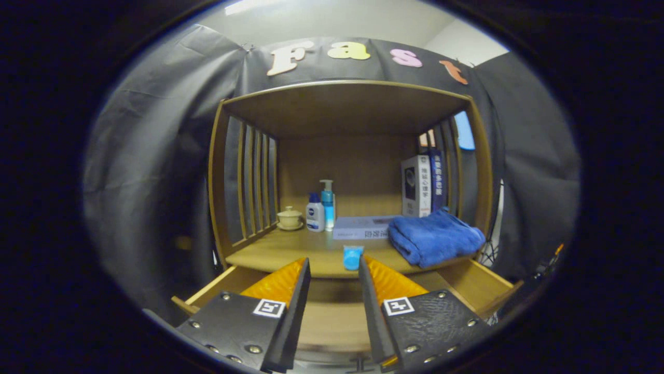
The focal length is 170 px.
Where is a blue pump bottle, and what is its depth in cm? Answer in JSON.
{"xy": [327, 203], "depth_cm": 52.9}
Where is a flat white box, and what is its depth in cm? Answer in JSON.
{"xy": [362, 227], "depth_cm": 44.1}
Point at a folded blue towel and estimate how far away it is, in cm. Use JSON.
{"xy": [434, 237], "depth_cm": 25.4}
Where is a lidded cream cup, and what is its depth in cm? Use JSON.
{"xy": [289, 218], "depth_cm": 51.8}
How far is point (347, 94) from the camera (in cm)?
29.7
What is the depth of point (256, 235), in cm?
42.6
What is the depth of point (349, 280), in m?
0.38
